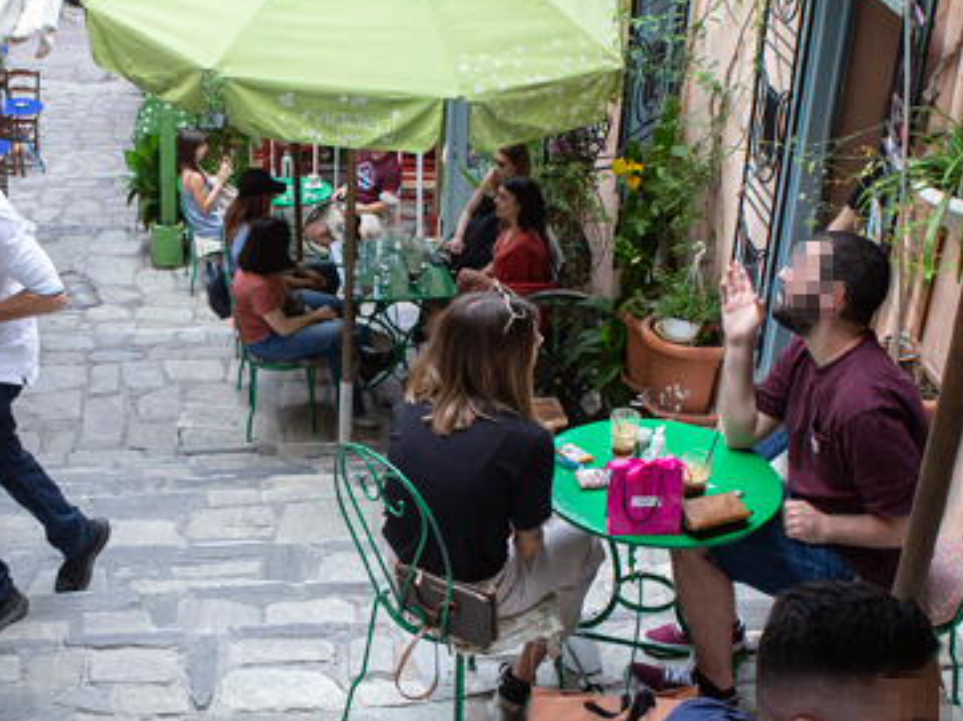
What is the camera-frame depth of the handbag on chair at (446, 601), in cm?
415.6
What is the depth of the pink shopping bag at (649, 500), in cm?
409.0
